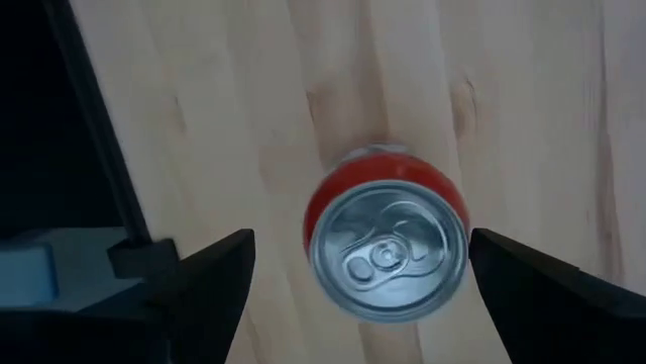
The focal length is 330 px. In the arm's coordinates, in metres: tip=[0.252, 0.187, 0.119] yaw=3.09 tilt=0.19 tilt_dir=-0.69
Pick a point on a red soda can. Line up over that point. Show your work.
Red soda can: pixel (389, 248)
Going straight down, the gripper lands at: (357, 237)
Error right in the image ≈ 0.011 m
Error up in the image ≈ -0.003 m
Image right, in the arm's axes = (cos(yaw), sin(yaw)) = (cos(3.09), sin(3.09)) = (-0.999, 0.052)
Image up, in the arm's axes = (-sin(yaw), cos(yaw)) = (-0.052, -0.999)
Move = error right × image right + error up × image up = 0.011 × (-0.999, 0.052) + (-0.003) × (-0.052, -0.999) = (-0.011, 0.004) m
New position = tip + move = (0.252, 0.187) + (-0.011, 0.004) = (0.241, 0.191) m
Distance to move = √((-0.011)² + 0.004²) = 0.012 m
Lined up already (within 0.02 m)? 0.012 < 0.02, so yes
